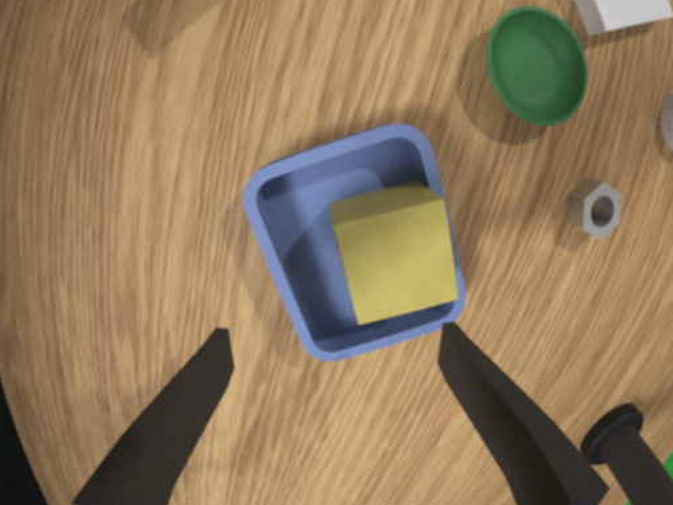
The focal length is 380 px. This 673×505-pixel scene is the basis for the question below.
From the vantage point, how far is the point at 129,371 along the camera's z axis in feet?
0.93

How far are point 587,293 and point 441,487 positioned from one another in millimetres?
257

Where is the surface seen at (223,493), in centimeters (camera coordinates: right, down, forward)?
(-12.3, 26.5, 34.5)

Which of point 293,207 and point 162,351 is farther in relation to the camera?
point 162,351

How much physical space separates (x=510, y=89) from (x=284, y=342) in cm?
24.2

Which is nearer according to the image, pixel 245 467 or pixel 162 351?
pixel 162 351

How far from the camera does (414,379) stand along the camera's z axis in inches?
11.61

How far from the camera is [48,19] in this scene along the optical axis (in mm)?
184

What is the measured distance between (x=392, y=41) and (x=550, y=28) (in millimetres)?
111

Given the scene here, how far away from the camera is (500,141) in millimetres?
233

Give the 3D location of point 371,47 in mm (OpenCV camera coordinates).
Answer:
(22, -127, 211)

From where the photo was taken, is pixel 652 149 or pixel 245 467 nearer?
pixel 652 149

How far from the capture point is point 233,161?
231 mm

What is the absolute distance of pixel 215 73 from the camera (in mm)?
212

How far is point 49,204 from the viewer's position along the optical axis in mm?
232

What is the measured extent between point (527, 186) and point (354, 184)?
125 mm

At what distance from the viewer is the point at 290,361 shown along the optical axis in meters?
0.28

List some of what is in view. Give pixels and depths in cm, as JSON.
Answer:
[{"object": "bowl", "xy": [537, 65], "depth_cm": 21.1}, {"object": "nut", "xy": [603, 211], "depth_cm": 24.3}, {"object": "cube", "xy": [395, 251], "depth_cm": 19.1}, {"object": "tray", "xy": [310, 243], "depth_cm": 24.9}]
